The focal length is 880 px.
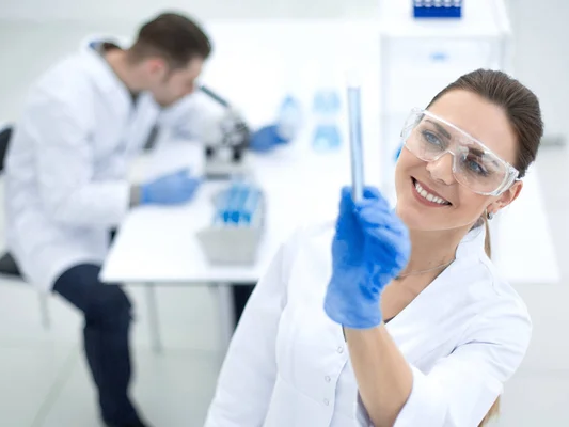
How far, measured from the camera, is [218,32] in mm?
3318

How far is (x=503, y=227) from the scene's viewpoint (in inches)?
92.0

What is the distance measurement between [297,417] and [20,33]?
485 centimetres

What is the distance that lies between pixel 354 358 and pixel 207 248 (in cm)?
107

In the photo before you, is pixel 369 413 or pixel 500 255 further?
pixel 500 255

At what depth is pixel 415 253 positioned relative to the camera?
4.64ft

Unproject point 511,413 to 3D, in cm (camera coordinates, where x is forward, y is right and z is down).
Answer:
(254, 66, 58)

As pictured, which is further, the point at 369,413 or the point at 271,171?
the point at 271,171

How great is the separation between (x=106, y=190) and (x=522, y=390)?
55.6 inches

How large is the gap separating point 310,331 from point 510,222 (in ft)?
3.73

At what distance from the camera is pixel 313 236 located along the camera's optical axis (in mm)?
1471

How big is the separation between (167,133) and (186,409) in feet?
2.97

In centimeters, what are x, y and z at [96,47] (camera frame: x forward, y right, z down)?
(276, -59, -52)

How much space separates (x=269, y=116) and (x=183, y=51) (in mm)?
462

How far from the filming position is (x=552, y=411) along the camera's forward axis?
8.61 ft

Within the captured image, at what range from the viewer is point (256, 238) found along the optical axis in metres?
2.22

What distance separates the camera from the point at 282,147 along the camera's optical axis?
281 cm

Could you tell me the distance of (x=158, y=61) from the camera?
2633 mm

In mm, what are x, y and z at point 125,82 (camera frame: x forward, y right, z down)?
(2734, -495, -407)

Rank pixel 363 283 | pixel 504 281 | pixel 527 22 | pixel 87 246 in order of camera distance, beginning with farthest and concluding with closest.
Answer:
pixel 527 22
pixel 87 246
pixel 504 281
pixel 363 283

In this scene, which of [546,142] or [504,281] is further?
[546,142]

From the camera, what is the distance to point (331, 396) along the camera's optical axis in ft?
4.46

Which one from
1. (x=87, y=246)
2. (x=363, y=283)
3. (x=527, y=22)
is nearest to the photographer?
(x=363, y=283)
